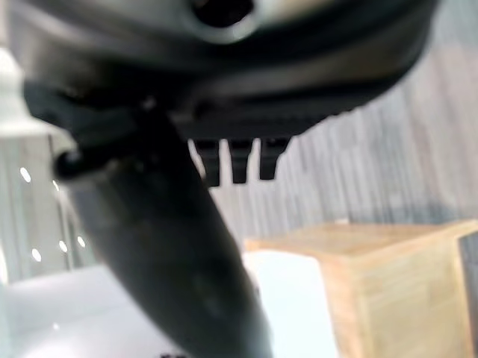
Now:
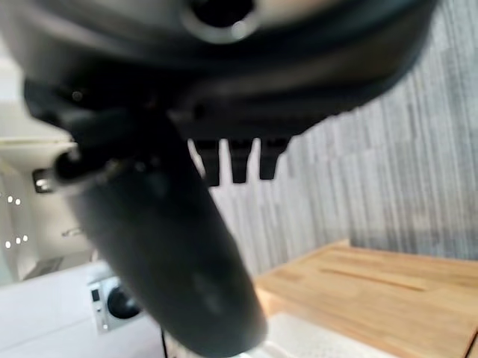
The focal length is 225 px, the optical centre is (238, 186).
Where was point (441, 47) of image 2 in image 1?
hidden
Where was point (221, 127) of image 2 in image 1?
on the gripper
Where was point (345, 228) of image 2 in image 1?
[344, 210]
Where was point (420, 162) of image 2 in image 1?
[392, 152]
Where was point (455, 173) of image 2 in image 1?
[417, 159]
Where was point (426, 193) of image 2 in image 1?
[398, 176]
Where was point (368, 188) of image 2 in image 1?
[358, 176]
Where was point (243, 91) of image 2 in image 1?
on the gripper
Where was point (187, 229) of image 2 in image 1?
on the gripper
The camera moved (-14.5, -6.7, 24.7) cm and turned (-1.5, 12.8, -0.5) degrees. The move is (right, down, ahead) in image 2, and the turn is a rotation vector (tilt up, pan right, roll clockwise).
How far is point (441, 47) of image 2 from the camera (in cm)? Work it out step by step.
Same point in image 1: hidden, so can't triangulate
Depth by eye ≈ 52.7 cm
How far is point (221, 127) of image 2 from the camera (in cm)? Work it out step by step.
Same point in image 1: it moves with the camera, so can't triangulate
Depth by eye ≈ 8.8 cm
